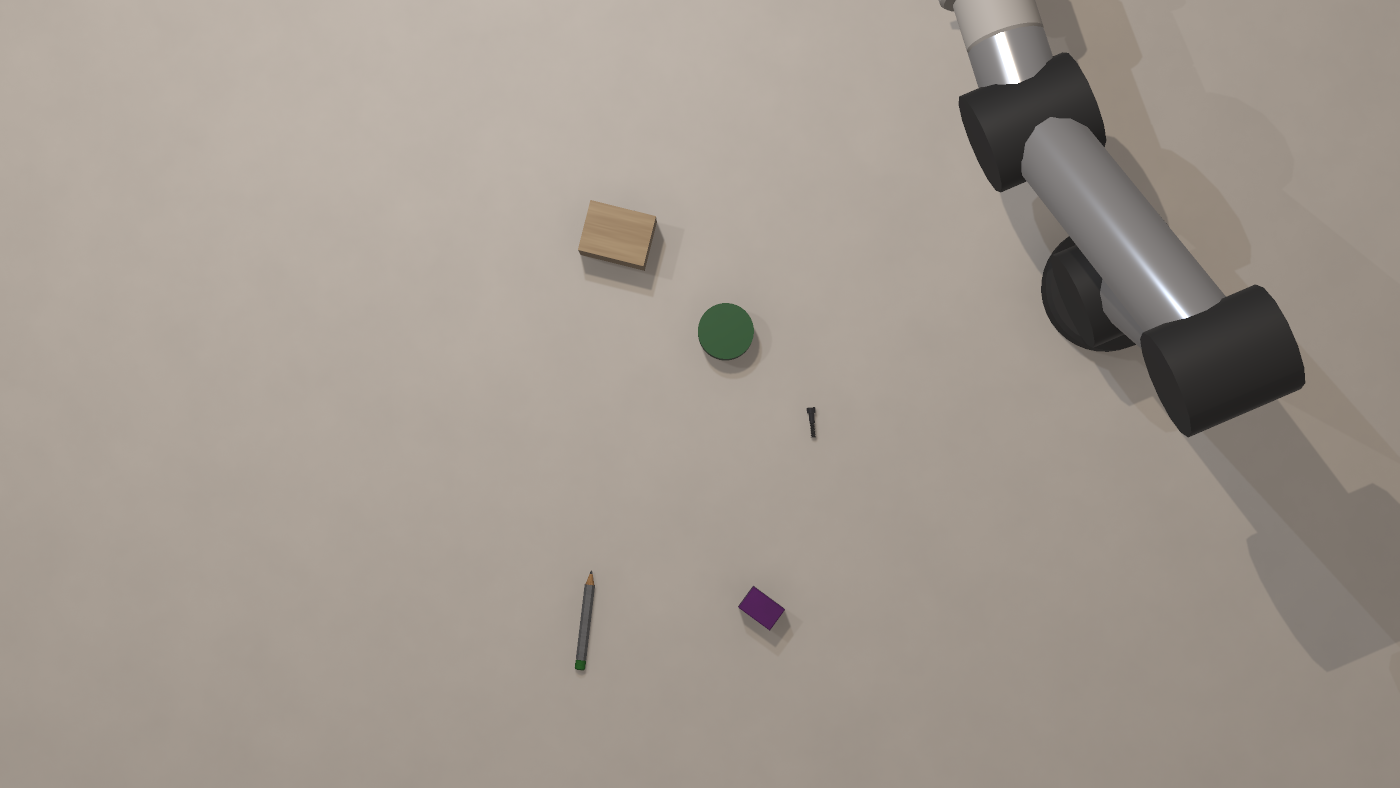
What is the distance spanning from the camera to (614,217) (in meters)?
1.949

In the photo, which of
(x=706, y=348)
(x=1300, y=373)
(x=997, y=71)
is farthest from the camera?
(x=706, y=348)

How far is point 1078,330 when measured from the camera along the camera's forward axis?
1928 millimetres

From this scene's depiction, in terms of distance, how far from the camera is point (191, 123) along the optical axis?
1.997m

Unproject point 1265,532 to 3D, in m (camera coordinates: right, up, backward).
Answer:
(0.494, -0.121, -1.983)

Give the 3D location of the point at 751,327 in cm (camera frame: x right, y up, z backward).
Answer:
(4.5, 5.8, -196.3)

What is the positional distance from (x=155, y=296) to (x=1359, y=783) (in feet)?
3.722

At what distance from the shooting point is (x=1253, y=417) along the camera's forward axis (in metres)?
1.987

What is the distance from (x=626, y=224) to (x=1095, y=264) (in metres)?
0.421

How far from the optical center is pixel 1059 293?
6.416 feet

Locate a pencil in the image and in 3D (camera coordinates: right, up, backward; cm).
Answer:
(585, 623), at (-10.0, -19.9, -197.2)

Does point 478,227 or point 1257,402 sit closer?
point 1257,402

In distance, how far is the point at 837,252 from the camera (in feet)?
6.537

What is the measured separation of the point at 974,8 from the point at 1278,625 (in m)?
0.605

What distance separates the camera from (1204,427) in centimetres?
167.0

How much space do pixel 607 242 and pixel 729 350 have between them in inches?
5.54

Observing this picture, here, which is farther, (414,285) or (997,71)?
(414,285)

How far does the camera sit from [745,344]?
1963mm
